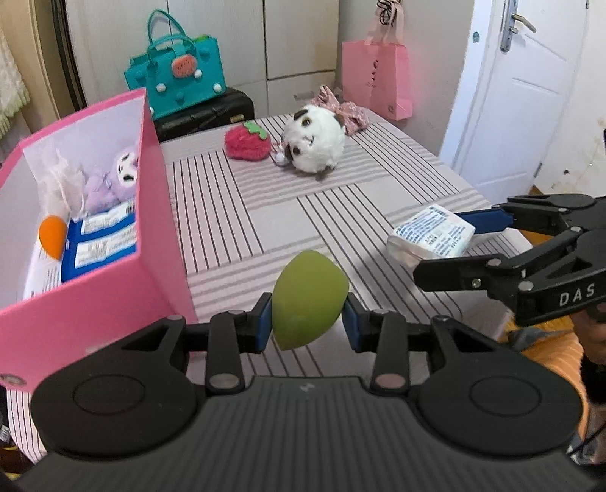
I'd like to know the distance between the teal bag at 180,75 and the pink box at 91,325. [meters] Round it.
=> I'd say 0.80 meters.
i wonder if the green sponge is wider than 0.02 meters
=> Yes
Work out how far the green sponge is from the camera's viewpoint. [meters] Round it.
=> I'd say 0.14 meters.
